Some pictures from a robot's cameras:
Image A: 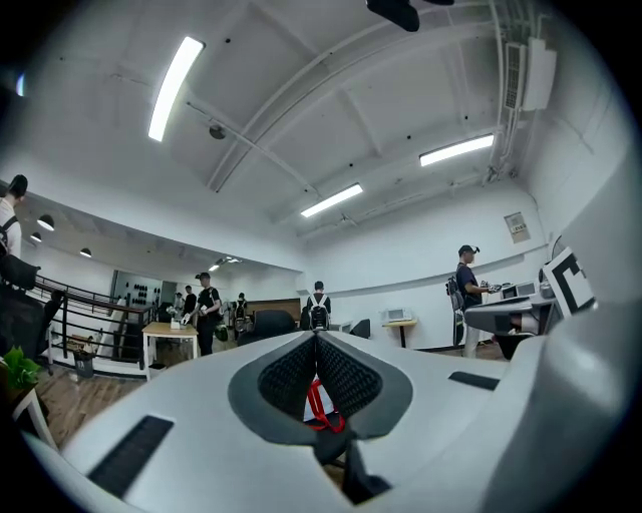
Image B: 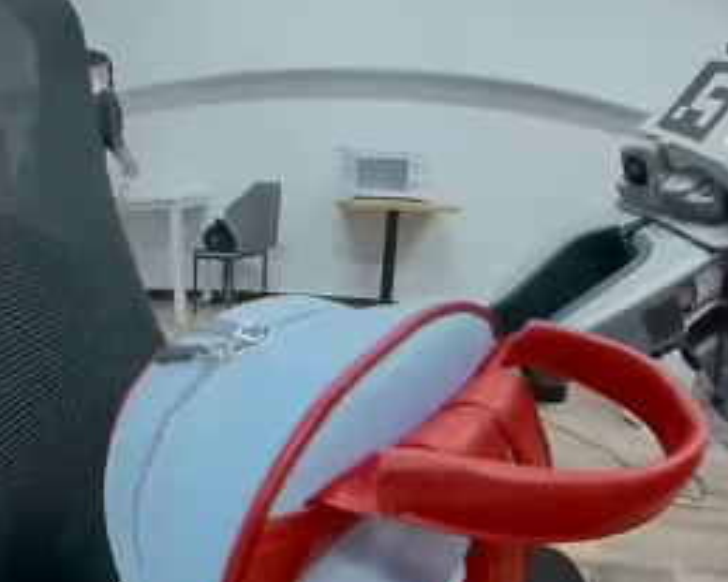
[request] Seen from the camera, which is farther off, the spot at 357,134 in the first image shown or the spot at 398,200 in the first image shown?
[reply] Of the two, the spot at 357,134 in the first image shown and the spot at 398,200 in the first image shown, the farther is the spot at 398,200 in the first image shown.
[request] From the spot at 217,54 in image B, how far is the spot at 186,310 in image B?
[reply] The estimated distance from the spot at 186,310 in image B to the spot at 217,54 in image B is 1.66 m.
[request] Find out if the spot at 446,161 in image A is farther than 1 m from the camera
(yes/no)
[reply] yes
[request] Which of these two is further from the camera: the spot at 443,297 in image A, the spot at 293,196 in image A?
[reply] Of the two, the spot at 443,297 in image A and the spot at 293,196 in image A, the farther is the spot at 293,196 in image A.
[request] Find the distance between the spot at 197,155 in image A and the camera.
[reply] Relative to the camera, the spot at 197,155 in image A sits at a depth of 1.91 m.
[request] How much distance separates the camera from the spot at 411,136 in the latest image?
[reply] Seen from the camera, the spot at 411,136 in the latest image lies at a depth of 2.78 m.
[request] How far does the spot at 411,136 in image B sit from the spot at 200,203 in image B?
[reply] Straight-line distance, the spot at 200,203 in image B to the spot at 411,136 in image B: 1.39 m.
